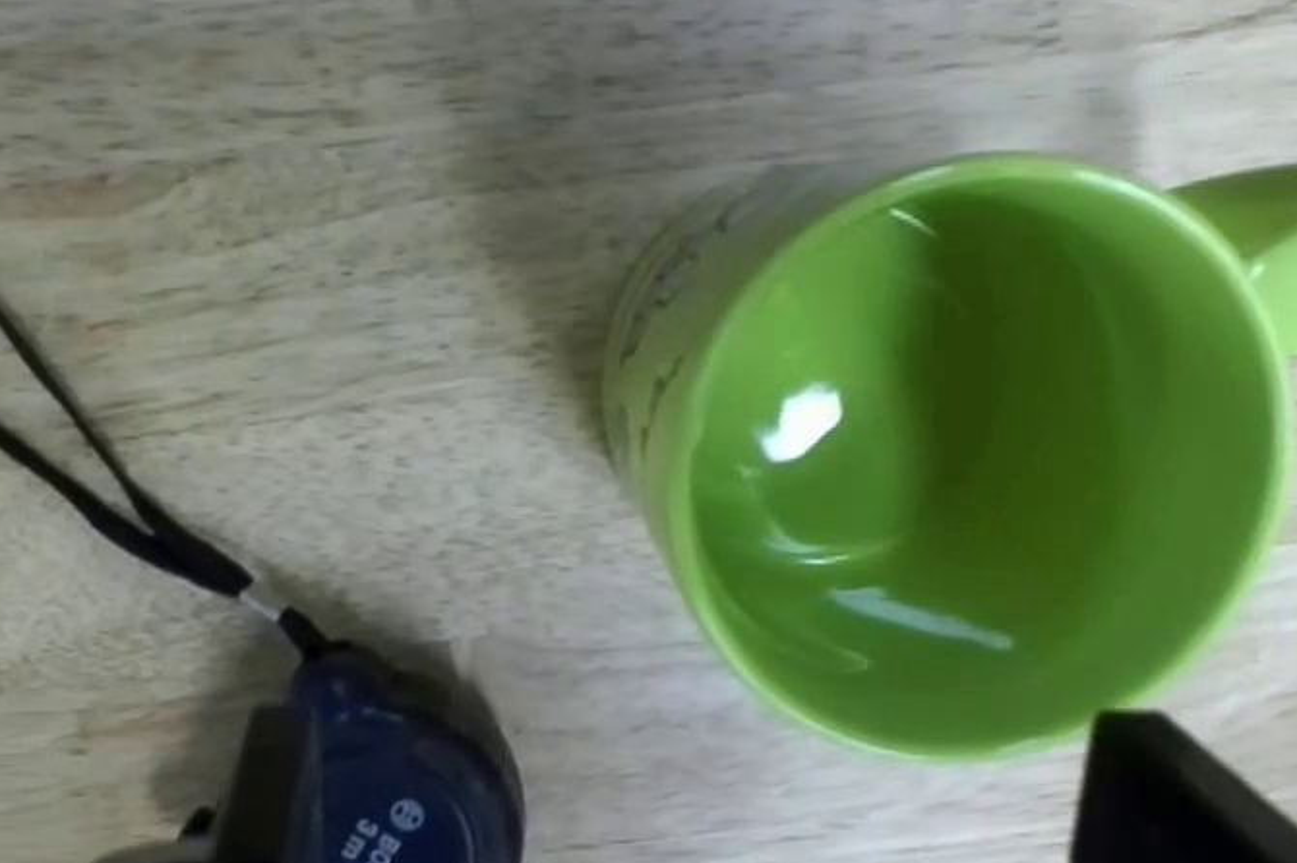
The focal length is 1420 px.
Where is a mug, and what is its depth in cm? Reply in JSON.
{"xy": [953, 411], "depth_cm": 27.9}
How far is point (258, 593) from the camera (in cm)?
28.6
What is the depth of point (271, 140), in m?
0.273
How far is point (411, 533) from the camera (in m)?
0.296
